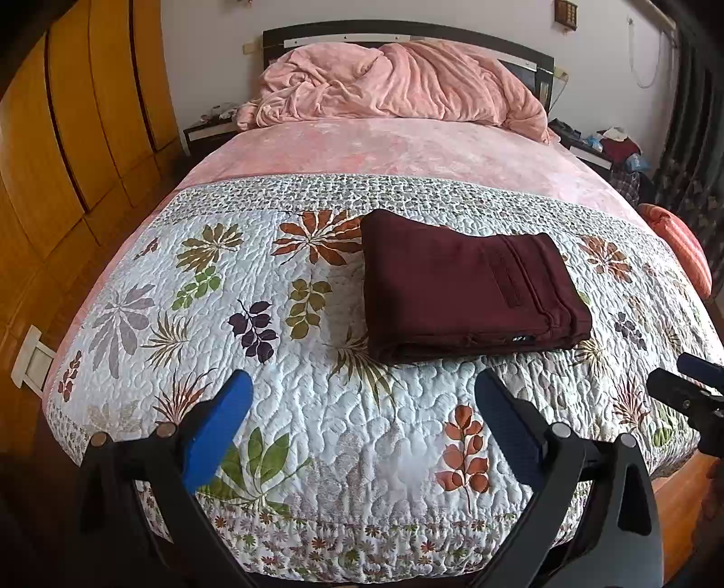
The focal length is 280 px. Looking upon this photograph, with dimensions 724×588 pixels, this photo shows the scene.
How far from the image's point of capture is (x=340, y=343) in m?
0.325

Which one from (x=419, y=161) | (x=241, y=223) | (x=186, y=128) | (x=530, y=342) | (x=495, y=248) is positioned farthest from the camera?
(x=186, y=128)

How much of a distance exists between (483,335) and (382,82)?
1126mm

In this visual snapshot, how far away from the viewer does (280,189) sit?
553 millimetres

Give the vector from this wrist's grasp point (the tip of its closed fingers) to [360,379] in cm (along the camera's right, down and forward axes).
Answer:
(-0.4, 5.4, 16.5)

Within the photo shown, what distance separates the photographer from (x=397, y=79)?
908 millimetres

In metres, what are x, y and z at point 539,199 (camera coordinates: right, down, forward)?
(0.449, -0.255, 0.577)

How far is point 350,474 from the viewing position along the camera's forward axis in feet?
0.743

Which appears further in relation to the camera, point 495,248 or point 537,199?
point 537,199

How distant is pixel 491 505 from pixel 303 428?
20.9 cm

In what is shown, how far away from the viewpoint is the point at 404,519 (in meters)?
0.196

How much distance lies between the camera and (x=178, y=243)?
0.441 metres

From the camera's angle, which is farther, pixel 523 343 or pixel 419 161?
pixel 419 161

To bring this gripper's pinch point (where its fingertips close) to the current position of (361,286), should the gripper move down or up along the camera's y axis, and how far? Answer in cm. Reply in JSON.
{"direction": "up", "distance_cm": 5.1}

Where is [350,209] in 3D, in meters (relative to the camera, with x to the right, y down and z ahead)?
(-0.026, -0.165, 0.497)

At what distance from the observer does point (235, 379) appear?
94mm

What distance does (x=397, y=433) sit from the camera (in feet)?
0.833

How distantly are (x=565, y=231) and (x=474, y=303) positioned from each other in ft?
1.346

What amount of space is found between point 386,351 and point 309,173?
50.9 cm

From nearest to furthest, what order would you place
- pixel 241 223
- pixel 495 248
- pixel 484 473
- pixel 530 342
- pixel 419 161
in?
pixel 484 473 < pixel 530 342 < pixel 495 248 < pixel 241 223 < pixel 419 161

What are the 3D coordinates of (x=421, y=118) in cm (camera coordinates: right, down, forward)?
(25.2, -79.9, 102.8)

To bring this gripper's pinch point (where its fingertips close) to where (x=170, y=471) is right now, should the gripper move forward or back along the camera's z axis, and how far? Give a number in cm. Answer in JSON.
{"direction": "back", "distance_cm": 8.3}

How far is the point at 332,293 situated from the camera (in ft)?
1.214

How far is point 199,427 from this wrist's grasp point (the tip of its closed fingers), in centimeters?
8.1

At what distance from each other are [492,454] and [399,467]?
10.1 cm

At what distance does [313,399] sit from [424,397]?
0.118m

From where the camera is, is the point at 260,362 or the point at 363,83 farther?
the point at 363,83
